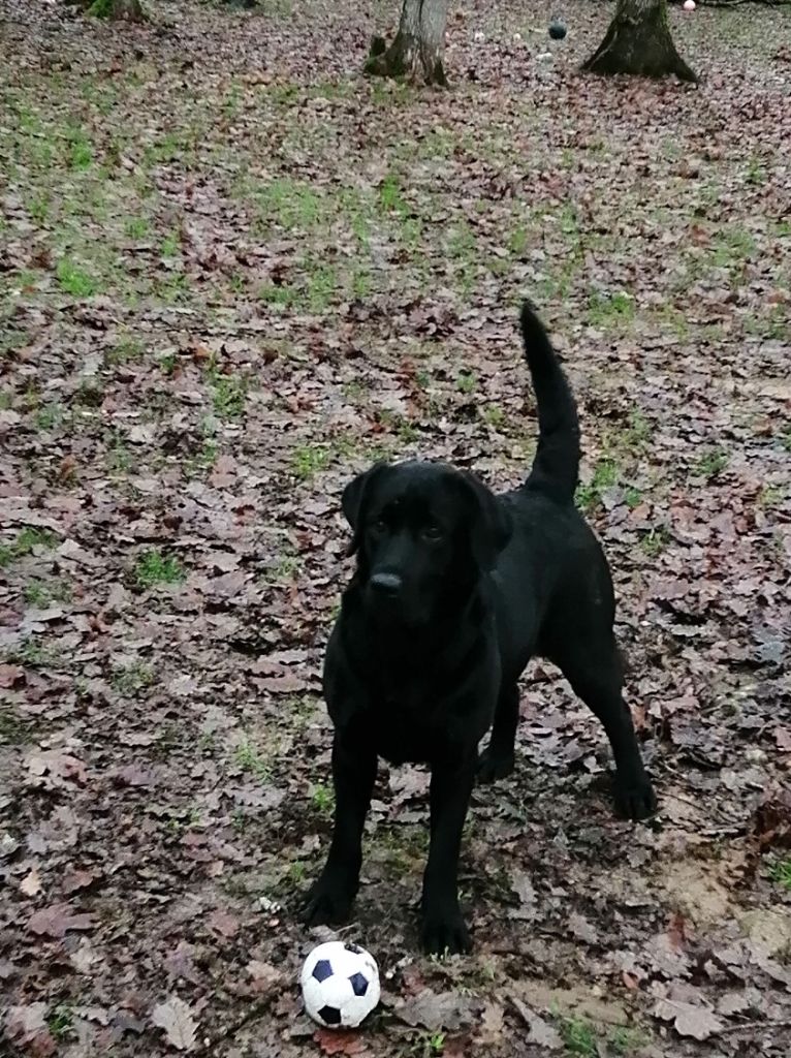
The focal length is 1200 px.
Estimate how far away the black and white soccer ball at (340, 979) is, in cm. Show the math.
Edge pixels: (337, 940), (337, 1029)
Physical span: about 23.9 cm
Span in pixels = 1029 - 940 = 89 px
Distance = focal length * physical span / span in pixels = 1200 * 23.9 / 89 = 322.2 cm
